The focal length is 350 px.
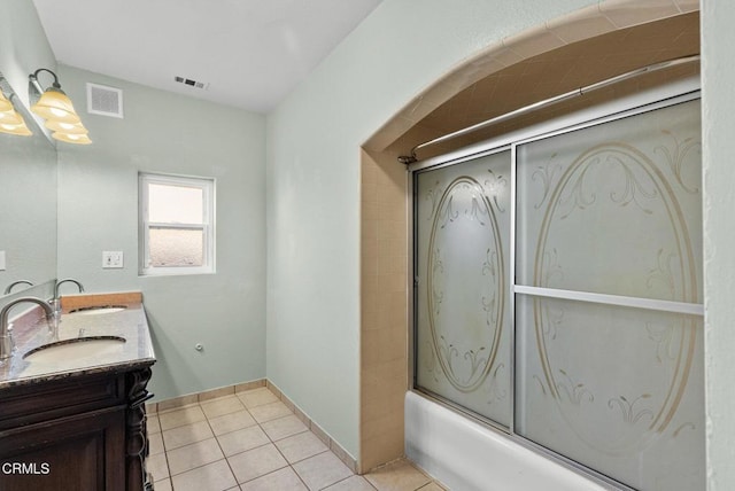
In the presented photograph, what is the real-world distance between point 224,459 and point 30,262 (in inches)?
64.3

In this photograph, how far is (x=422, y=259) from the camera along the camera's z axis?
2250mm

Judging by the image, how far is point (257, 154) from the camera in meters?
3.37

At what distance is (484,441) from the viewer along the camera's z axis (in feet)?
5.62

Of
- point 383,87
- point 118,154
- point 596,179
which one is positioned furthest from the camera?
point 118,154

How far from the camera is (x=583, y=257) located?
1.42 meters

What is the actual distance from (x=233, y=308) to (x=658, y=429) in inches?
120

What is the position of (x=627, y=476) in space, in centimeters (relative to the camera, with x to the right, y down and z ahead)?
(97, 87, 129)

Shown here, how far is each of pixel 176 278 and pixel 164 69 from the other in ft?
5.39

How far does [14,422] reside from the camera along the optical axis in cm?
111

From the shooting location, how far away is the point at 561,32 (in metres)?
1.15

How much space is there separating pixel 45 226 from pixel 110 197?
0.55 m

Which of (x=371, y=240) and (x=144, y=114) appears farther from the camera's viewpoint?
(x=144, y=114)

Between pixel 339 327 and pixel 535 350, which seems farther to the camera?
pixel 339 327

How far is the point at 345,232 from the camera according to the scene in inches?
87.3

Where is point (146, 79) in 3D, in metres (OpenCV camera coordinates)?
(-1.74, -1.31, 2.72)

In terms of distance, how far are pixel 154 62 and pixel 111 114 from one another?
1.93 ft

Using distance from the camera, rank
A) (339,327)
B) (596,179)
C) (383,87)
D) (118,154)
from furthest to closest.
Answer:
(118,154), (339,327), (383,87), (596,179)

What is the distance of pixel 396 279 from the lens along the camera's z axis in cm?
224

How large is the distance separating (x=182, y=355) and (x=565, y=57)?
3436 mm

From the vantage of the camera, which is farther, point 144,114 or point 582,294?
point 144,114

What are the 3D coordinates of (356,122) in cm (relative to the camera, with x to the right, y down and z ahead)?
(-7, -76, 211)

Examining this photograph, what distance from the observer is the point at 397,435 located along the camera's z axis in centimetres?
222
